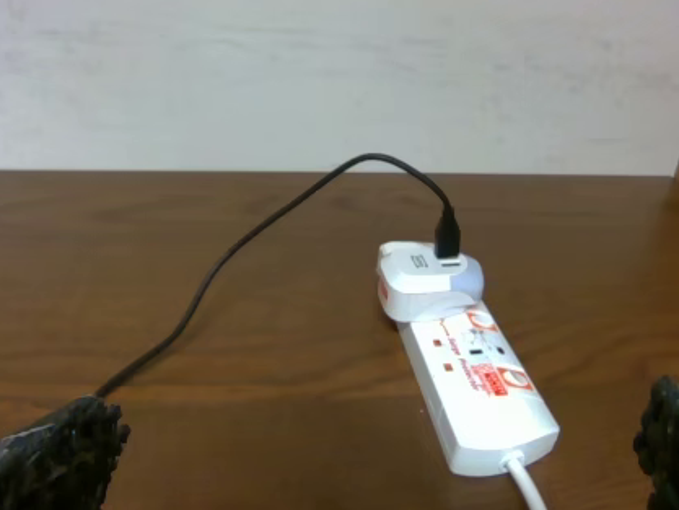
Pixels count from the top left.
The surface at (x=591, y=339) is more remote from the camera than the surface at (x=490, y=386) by 0.083 m.
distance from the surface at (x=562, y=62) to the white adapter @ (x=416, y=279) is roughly 0.406 m
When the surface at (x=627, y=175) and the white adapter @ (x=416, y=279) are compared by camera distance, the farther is the surface at (x=627, y=175).
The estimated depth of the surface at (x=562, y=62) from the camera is 0.597 m.
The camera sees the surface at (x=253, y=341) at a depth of 0.372 m.
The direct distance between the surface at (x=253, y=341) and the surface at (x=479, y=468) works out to 0.172 m.
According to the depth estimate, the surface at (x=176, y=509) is 0.263 m from the camera.
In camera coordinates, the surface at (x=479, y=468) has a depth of 0.279 m.
